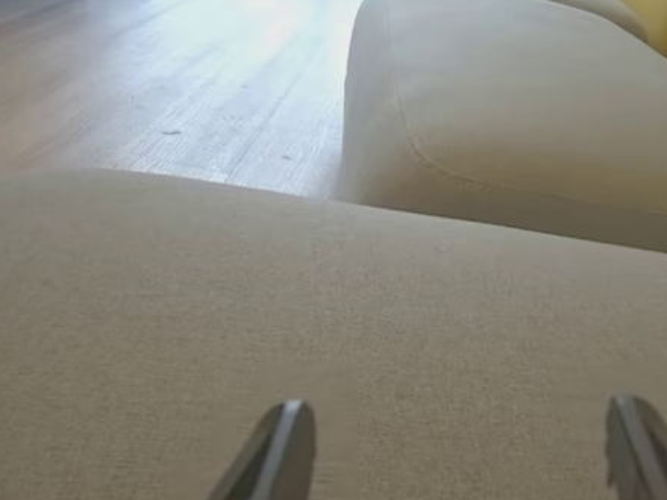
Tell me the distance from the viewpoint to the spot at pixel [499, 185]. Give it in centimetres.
Approximately 66.2 centimeters

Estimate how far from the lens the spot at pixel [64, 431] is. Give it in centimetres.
Approximately 27.1 centimeters

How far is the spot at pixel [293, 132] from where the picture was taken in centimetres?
Approximately 156.6 centimeters

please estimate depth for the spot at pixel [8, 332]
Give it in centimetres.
Approximately 32.2 centimeters

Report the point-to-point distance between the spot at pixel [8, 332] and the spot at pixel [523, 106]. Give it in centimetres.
Approximately 60.1 centimeters

